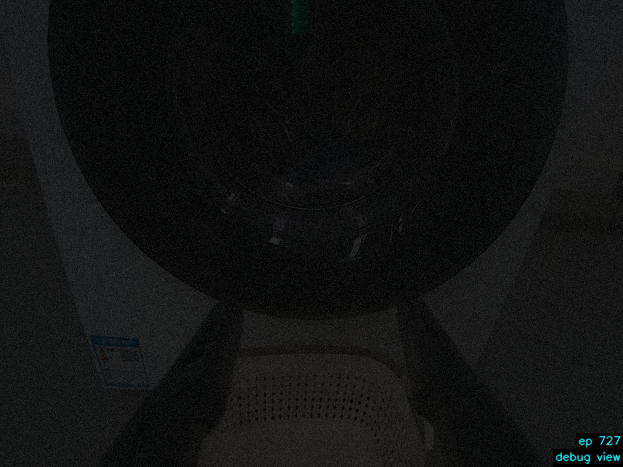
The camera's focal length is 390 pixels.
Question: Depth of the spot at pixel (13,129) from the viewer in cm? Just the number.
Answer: 117.3

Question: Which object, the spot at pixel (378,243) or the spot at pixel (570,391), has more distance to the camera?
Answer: spot at pixel (570,391)

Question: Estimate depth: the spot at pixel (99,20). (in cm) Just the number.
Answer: 33.9

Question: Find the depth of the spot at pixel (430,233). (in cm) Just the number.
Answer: 43.6

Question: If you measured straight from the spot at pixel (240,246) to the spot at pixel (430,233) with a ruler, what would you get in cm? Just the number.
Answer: 21.9

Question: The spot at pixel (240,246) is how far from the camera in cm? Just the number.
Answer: 46.0

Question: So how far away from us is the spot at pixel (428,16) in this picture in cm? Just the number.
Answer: 37.0

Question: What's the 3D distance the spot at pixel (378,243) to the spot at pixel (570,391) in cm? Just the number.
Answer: 53.4

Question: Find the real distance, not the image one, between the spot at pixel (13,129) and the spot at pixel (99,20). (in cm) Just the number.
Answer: 109.7

